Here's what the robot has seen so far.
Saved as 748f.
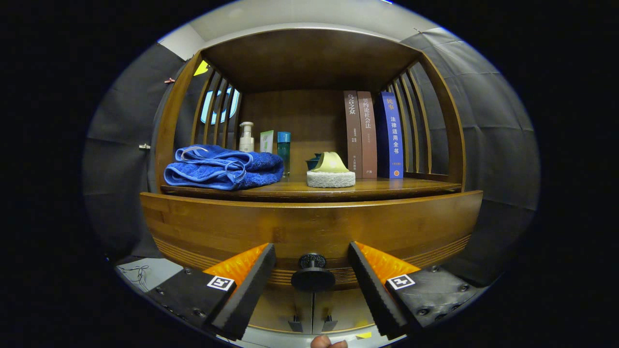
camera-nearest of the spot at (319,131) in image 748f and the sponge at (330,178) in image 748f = sponge at (330,178) in image 748f
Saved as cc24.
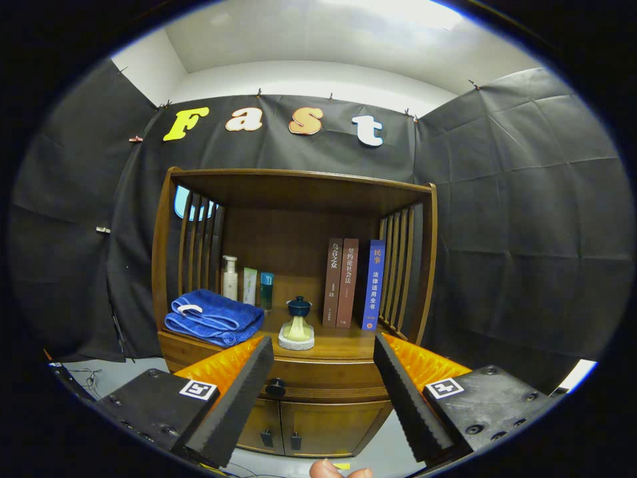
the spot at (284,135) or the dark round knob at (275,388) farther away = spot at (284,135)
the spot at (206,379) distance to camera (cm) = 7.3
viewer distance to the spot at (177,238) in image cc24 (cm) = 97.8
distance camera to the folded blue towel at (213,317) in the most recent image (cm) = 38.7
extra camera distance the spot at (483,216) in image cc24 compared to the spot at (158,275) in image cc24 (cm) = 37.4
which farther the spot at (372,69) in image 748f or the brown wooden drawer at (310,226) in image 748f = spot at (372,69) in image 748f
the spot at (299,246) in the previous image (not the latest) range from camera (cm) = 14.5
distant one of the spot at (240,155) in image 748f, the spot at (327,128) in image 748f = spot at (327,128) in image 748f
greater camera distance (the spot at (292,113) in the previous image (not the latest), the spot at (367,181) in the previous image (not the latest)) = spot at (292,113) in the previous image (not the latest)
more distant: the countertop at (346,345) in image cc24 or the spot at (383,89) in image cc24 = spot at (383,89) in image cc24
